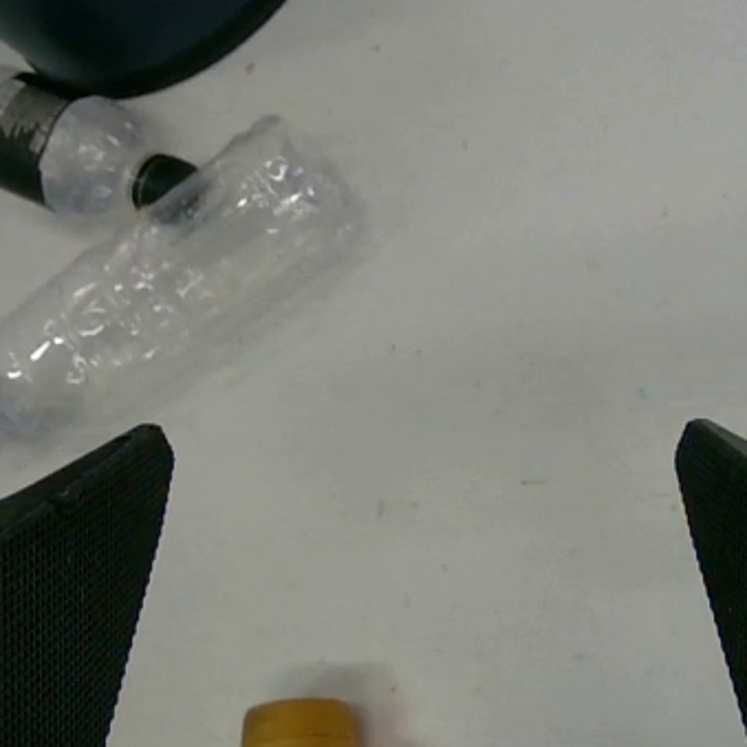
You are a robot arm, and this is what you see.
To move the view from the orange bottle seen at (298, 743) over to the black-labelled bottle seen at (84, 159), should the frame pan right or left? Answer: Left.
To slide the black-labelled bottle seen at (84, 159) away from the orange bottle seen at (298, 743), which way do I push it, right or left, from the camera's view? Answer: Left.
In top-left-origin pixel coordinates, would checking whether the y of the orange bottle seen at (298, 743) is below the y of the black-labelled bottle seen at (84, 159) numerically return true? Answer: No.
